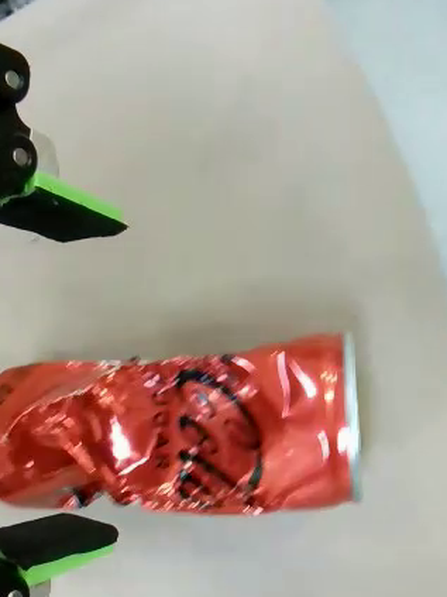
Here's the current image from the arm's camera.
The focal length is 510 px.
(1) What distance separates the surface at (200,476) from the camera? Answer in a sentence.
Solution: The surface at (200,476) sits about 13.6 centimeters away.
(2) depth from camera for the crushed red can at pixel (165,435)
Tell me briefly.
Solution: Around 14.0 centimeters.
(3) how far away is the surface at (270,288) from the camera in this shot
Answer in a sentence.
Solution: The surface at (270,288) sits about 18.0 centimeters away.
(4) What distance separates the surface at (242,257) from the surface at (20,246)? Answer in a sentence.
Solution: It comes to 9.8 centimeters.
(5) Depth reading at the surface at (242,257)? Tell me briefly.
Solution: Somewhere near 18.3 centimeters.
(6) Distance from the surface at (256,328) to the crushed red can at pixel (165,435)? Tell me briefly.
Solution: Close to 5.6 centimeters.
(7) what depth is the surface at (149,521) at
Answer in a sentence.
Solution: It's 18.5 centimeters away.
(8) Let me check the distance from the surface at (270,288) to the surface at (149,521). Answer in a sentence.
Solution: I'd say 10.1 centimeters.
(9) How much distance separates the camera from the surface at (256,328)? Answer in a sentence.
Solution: The depth is 18.0 centimeters.
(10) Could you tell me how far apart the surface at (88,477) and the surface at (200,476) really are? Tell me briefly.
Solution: ~3.8 centimeters
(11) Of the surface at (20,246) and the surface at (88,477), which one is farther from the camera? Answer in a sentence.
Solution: The surface at (20,246) is more distant.
